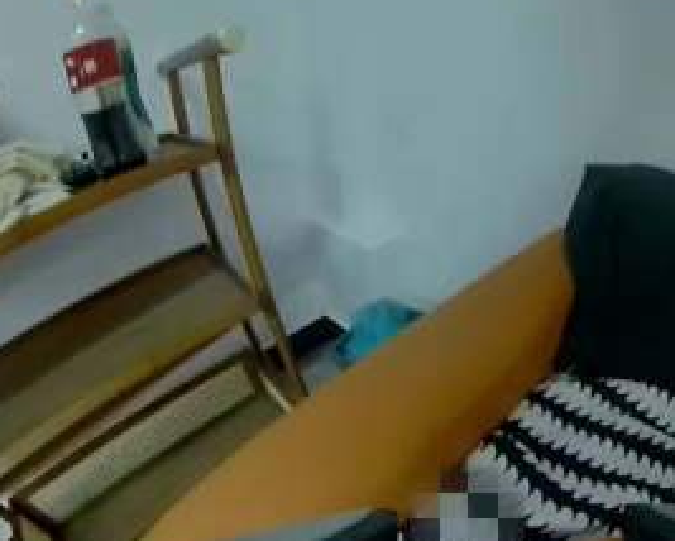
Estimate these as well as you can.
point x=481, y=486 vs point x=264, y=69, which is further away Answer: Point x=264, y=69
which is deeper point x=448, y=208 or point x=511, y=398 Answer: Point x=448, y=208
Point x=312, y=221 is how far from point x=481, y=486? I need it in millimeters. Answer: Approx. 820 mm
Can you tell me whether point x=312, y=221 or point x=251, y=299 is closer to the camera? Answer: Point x=251, y=299
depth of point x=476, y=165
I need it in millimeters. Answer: Approx. 599 mm
